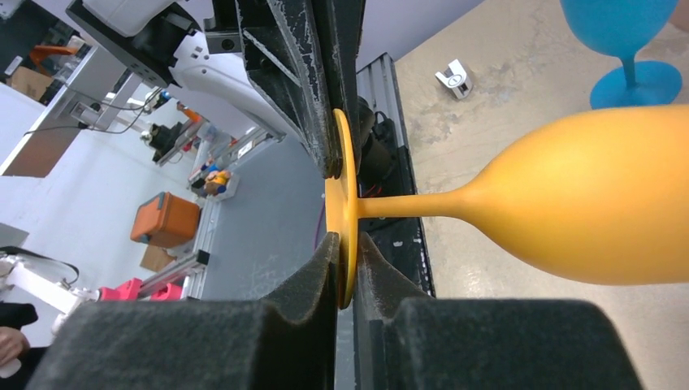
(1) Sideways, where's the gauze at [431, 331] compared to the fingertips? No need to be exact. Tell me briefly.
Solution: I don't see the gauze anywhere in the frame.
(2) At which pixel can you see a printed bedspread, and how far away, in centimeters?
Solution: I can't spot any printed bedspread.
